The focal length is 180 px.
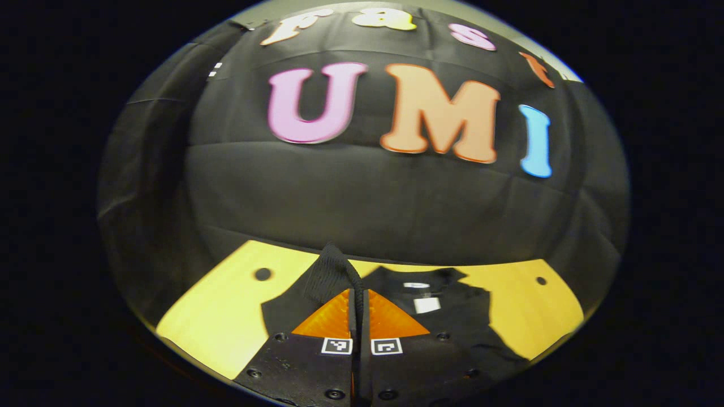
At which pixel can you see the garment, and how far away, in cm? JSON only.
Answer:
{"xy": [452, 316], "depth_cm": 25.0}

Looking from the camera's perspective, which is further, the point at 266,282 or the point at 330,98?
the point at 330,98

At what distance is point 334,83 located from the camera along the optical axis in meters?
0.364

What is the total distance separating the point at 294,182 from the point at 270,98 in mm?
310

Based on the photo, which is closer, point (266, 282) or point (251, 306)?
point (251, 306)

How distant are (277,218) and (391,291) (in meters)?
0.376

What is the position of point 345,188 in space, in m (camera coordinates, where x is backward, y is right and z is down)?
(-0.444, -0.042, -0.047)

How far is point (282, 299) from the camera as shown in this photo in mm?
268

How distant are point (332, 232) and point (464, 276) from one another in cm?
39.4

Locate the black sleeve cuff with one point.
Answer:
(331, 271)

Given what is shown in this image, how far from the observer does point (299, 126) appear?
0.411 metres

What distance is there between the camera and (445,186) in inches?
16.65

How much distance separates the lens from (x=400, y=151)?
40.5 centimetres

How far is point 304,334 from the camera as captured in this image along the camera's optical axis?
64 millimetres

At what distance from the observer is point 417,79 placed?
33.0 cm

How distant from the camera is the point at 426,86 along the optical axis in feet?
1.101

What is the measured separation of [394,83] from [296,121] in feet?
0.925

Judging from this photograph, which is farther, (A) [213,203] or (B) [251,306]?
(A) [213,203]

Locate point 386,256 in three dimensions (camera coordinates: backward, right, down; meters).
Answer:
(-0.496, 0.069, 0.170)
